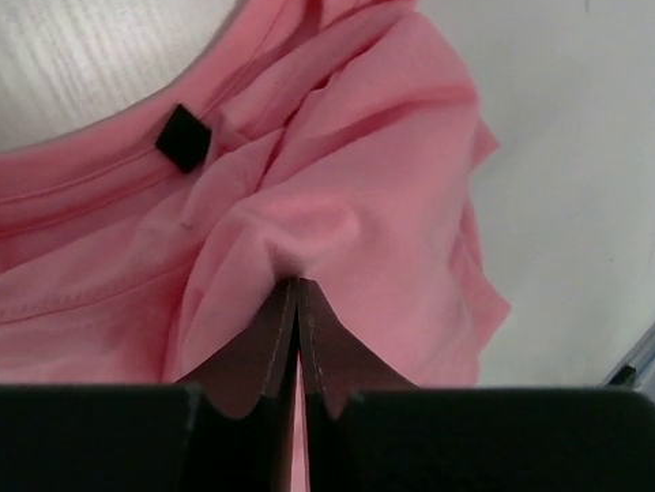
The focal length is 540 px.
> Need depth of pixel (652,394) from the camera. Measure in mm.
Around 726 mm.
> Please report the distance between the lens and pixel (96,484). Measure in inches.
That's 1.2 in.
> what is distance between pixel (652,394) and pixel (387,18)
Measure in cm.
Best guess: 73.2 cm.
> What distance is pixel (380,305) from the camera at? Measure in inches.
7.0 in or so.
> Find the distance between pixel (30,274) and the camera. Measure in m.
0.140 m or so.
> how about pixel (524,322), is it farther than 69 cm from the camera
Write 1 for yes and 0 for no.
0
